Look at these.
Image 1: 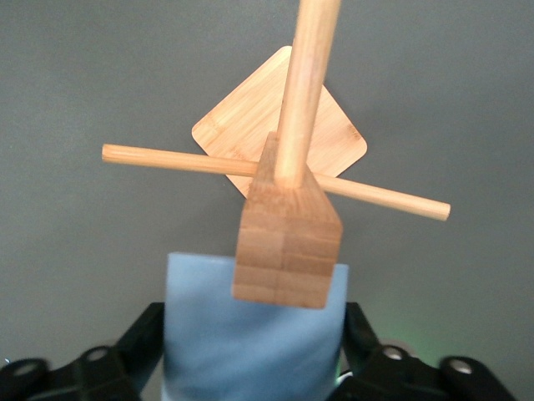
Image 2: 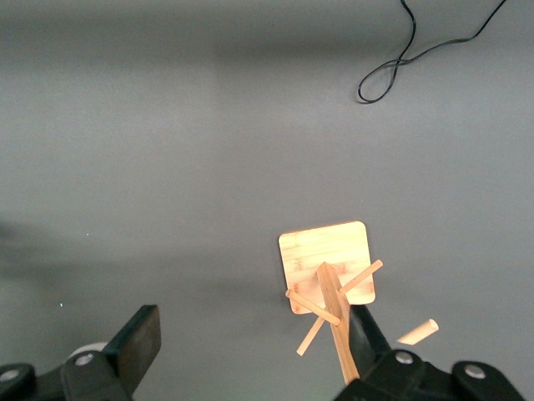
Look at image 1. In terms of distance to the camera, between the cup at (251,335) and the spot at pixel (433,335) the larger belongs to the spot at pixel (433,335).
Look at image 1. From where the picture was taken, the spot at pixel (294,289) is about 82 mm away.
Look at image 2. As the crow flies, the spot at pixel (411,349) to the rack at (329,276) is 273 mm.
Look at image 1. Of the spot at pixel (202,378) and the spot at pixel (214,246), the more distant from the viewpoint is the spot at pixel (214,246).
